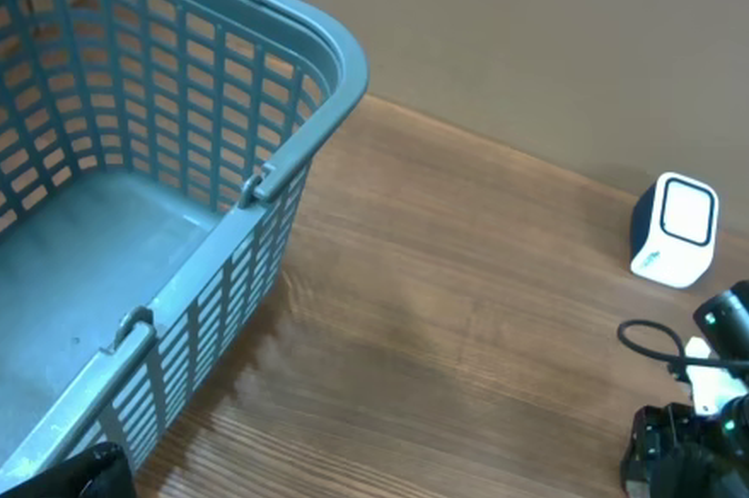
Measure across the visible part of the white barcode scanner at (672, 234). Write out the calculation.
Actual size ≈ 14.2 cm
Opposite edges: (667, 283), (679, 174)
Size in the image = sqrt((679 - 667)^2 + (283 - 174)^2) = 110 px
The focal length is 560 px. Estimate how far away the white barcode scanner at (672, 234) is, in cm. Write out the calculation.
Depth = focal length * actual size / size in the image = 560 * 14.2 / 110 = 72.3 cm
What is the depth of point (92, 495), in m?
0.084
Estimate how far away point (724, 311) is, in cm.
43.7
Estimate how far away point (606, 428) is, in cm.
58.9
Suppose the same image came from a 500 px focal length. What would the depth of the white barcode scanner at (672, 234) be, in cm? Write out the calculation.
Depth = focal length * actual size / size in the image = 500 * 14.2 / 110 = 64.5 cm
